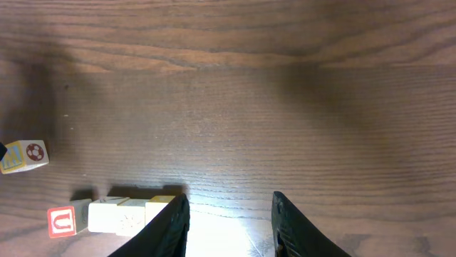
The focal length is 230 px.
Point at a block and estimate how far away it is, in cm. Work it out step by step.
Pixel: (67, 217)
Edge pixels: (68, 204), (72, 234)
Span in pixels = √((72 - 68)² + (234 - 204)²) = 30 px
Physical span ≈ 3.2 cm
Distance = focal length · physical span / span in pixels = 230 · 3.2 / 30 = 24.5 cm
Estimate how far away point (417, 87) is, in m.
0.247
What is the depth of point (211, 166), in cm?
26.1
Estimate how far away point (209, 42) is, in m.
0.268
